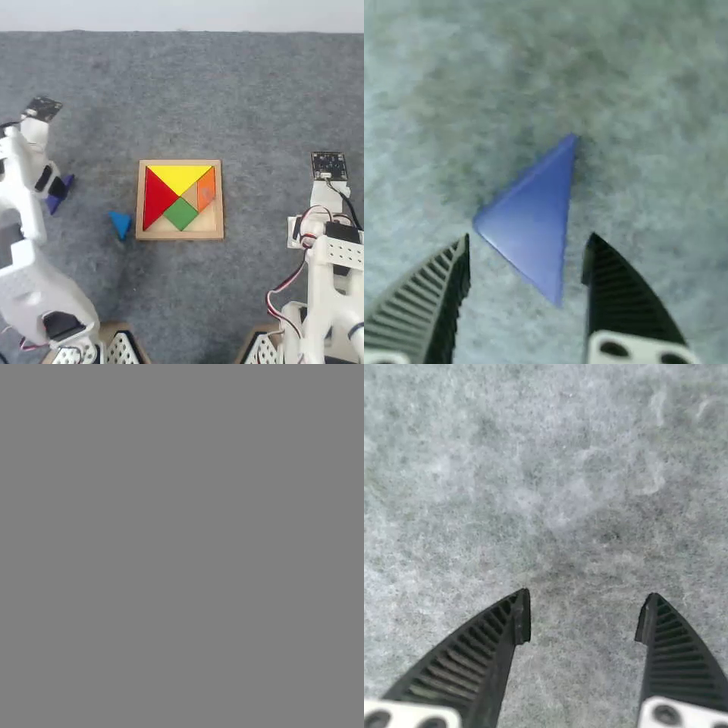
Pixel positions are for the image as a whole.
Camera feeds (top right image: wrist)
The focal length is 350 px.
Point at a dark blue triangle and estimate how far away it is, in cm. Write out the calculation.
Position in the image: (533, 216)
Endpoints: (480, 211), (567, 220)
Size in the image = √((567 - 480)² + (220 - 211)²) = 87 px
True size ≈ 3.5 cm
Depth = focal length × true size / size in the image = 350 × 3.5 / 87 = 14.1 cm
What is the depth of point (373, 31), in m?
0.137
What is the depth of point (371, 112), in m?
0.145
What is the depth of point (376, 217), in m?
0.156
